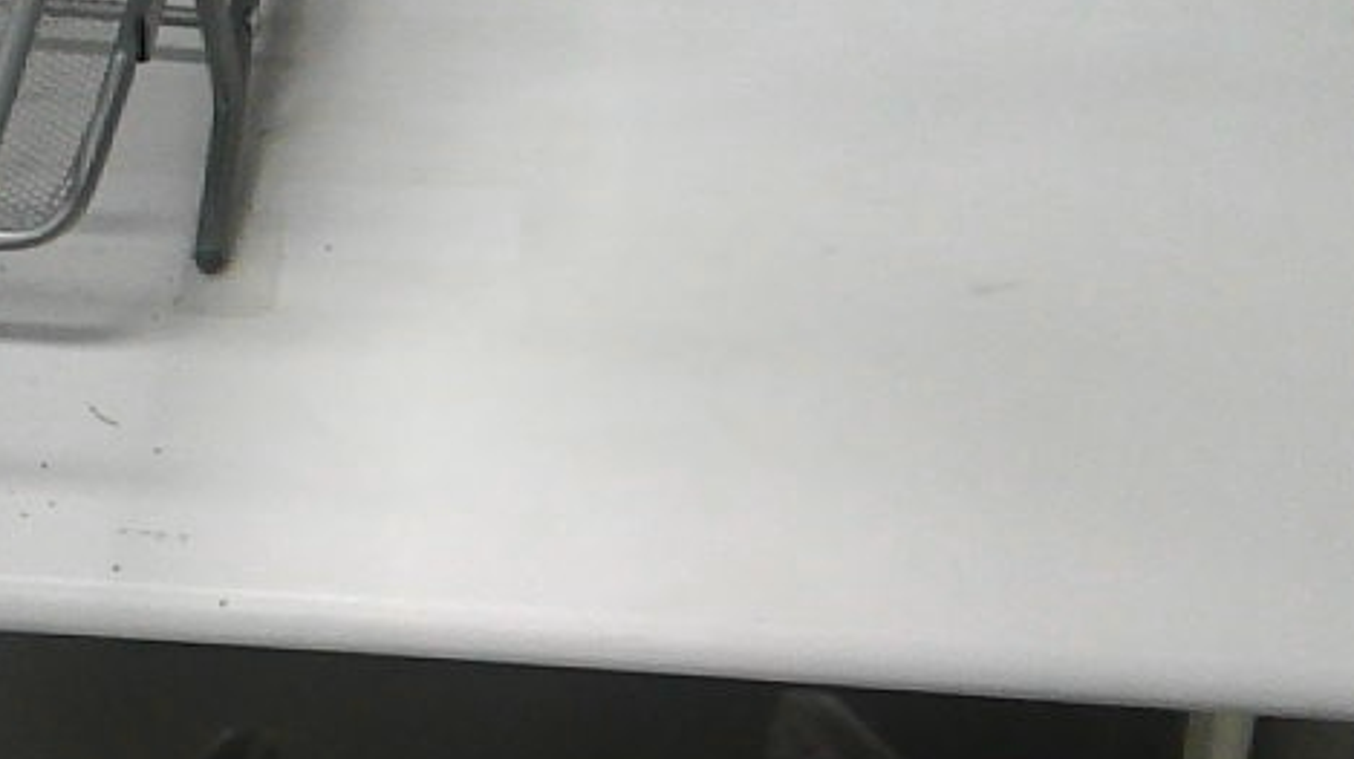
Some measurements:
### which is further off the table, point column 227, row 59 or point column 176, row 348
Point column 227, row 59.

